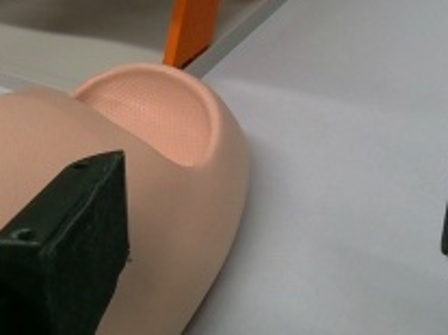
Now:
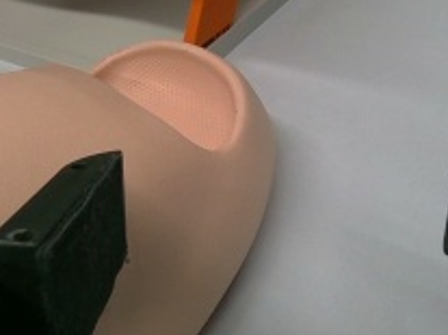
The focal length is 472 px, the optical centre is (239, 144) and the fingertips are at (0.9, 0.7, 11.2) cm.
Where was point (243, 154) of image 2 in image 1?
[218, 169]
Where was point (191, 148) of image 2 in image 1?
[169, 164]
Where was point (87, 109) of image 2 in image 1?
[70, 129]
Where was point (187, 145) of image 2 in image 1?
[164, 162]
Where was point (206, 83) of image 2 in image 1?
[183, 102]
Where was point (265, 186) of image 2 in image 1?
[239, 200]
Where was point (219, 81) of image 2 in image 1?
[195, 100]
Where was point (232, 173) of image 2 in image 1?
[208, 188]
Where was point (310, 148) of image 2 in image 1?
[284, 162]
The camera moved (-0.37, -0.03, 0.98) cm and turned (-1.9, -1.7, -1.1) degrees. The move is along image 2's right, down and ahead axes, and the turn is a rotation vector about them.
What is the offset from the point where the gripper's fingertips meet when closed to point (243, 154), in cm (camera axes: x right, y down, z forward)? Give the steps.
Match in image 1: (218, 169)
Lens distortion: small
With the camera's turn undone = (218, 169) rotated by (1.9, 1.7, 1.1) degrees = (232, 153)
Shift in x = 232 - 243 = -11 px
Pixels from centre = 232 - 239 = -7 px
Depth = (focal length * move right - pixels from centre * move ahead) / shift = (472 * (-0.37) - (-7) * 0.98) / (-11) = (-174.64 - (-6.86)) / (-11) = -167.78 / (-11) = 15.3 cm
Right of the camera = (x - centre x) * depth / focal length = (243 - 239) * 15.3 / 472 = 0.1 cm
Down from the camera = (y - centre y) * depth / focal length = (154 - 144) * 15.3 / 472 = 0.3 cm
Offset = (right, down, depth) - fingertips = (0.1, 0.3, 15.3) - (0.9, 0.7, 11.2) = (-0.8, -0.4, 4.1) cm
Between the fingers? no
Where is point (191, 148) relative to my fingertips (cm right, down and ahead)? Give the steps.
Match in image 1: (169, 164)
Lens distortion: small
With the camera's turn undone = (169, 164) rotated by (1.9, 1.7, 1.1) degrees = (183, 147)
Shift in x = 183 - 191 = -8 px, too small to triangulate
Estimated depth: about 14.3 cm
Right of the camera = (x - centre x) * depth / focal length = (191 - 239) * 14.3 / 472 = -1.5 cm
Down from the camera = (y - centre y) * depth / focal length = (148 - 144) * 14.3 / 472 = 0.1 cm
Offset = (right, down, depth) - fingertips = (-1.5, 0.1, 14.3) - (0.9, 0.7, 11.2) = (-2.4, -0.6, 3.1) cm
Between the fingers? no
